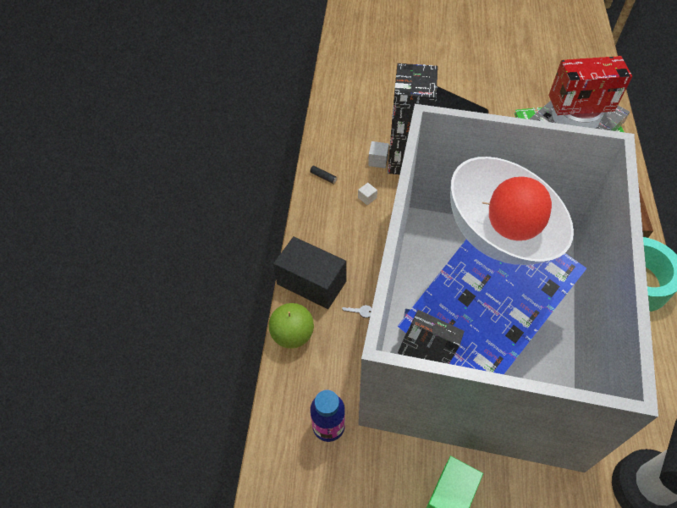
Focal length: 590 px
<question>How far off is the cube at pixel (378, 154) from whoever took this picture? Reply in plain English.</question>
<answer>Roughly 41.2 inches from the viewpoint.</answer>
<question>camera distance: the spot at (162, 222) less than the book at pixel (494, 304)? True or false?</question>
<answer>False</answer>
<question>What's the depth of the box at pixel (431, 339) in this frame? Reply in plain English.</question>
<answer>I'd say 29.8 inches.</answer>
